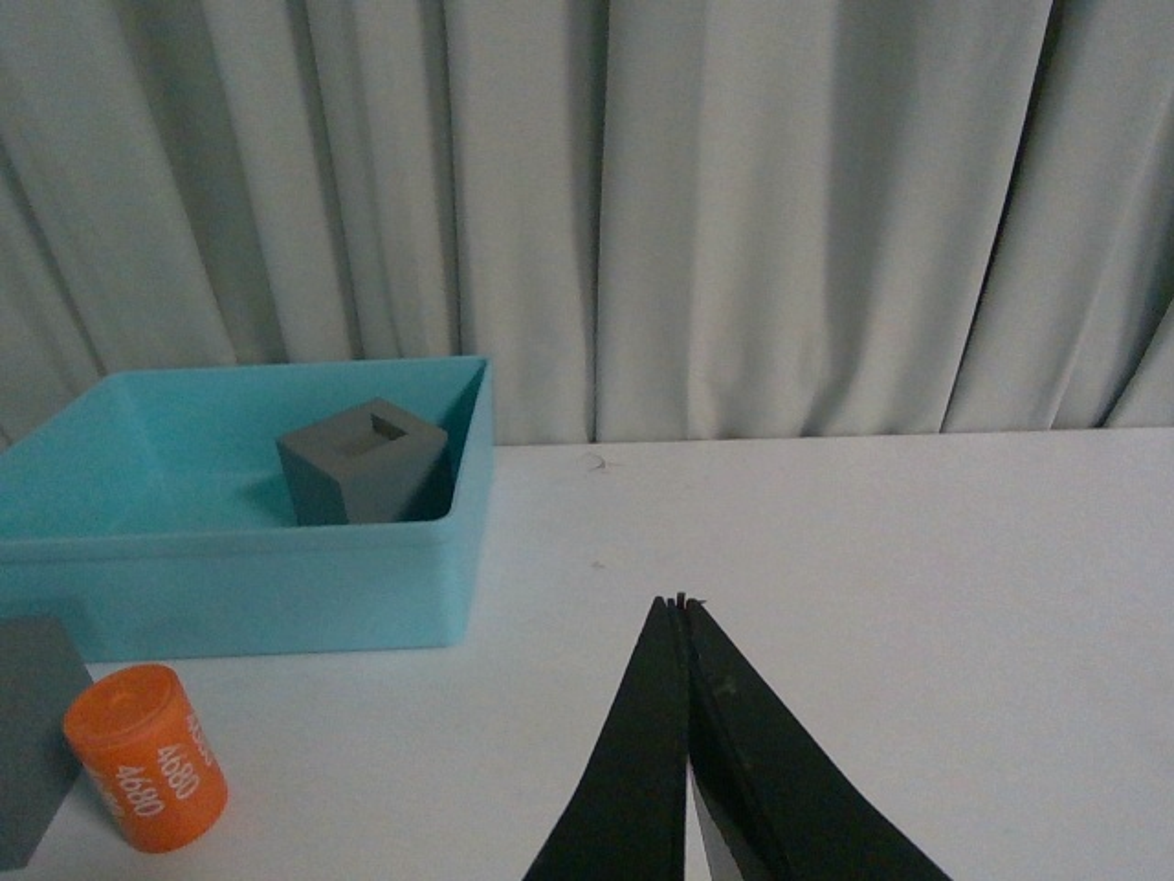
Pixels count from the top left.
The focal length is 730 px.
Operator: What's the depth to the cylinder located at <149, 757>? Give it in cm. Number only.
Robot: 32.3
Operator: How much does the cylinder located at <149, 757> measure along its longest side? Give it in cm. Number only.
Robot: 9.3
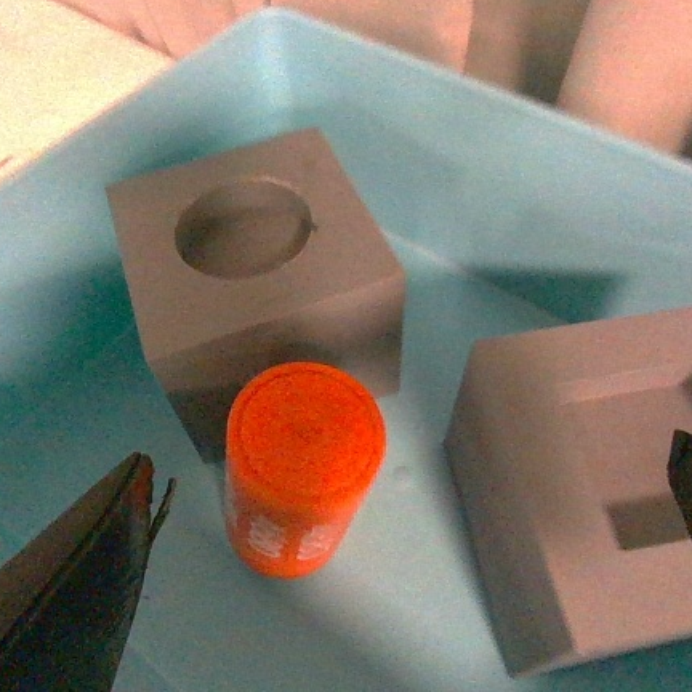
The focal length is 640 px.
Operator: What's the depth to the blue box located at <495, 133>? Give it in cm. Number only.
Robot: 26.0
